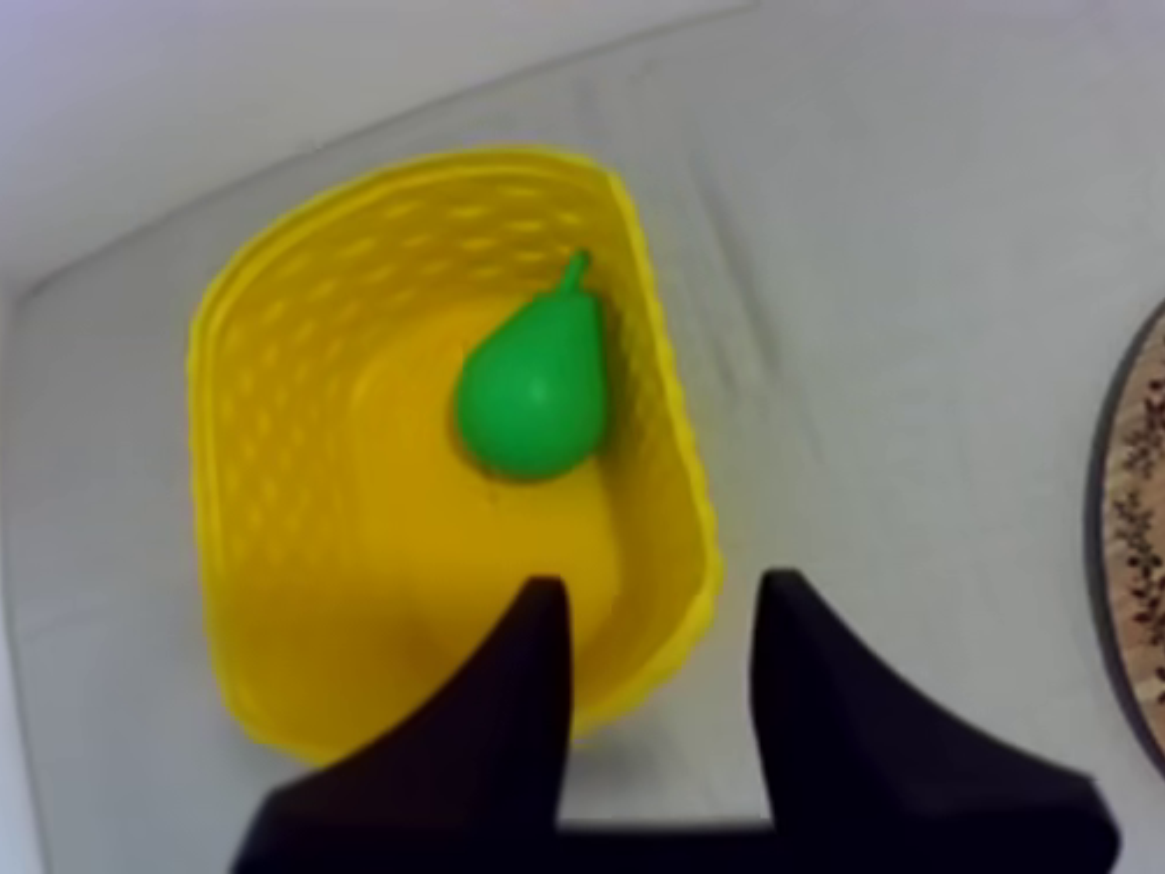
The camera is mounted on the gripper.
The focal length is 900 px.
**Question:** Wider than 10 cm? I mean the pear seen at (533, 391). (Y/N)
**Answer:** N

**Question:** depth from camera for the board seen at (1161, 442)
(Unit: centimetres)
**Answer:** 36.5 cm

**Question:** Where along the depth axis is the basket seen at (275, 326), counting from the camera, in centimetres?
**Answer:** 36.1 cm

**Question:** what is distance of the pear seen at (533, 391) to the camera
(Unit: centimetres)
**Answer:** 35.4 cm

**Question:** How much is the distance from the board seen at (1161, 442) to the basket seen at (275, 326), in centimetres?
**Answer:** 39.9 cm

